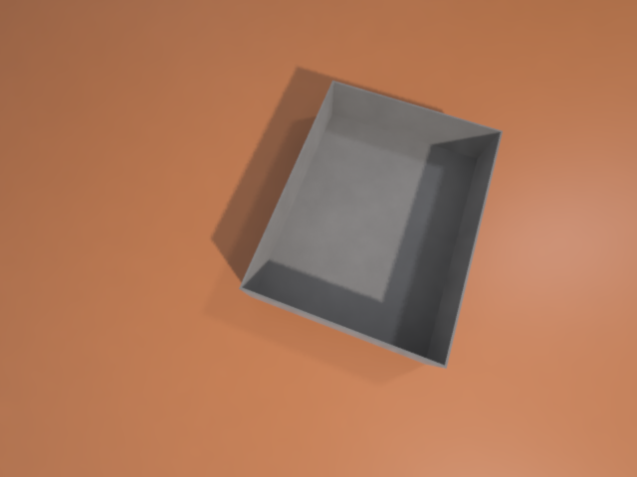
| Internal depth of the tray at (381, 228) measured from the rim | 41 mm |
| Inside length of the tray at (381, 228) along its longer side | 192 mm |
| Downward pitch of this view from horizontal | 72° |
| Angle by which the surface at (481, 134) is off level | 90° |
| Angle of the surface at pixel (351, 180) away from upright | 90° |
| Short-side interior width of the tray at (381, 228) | 146 mm |
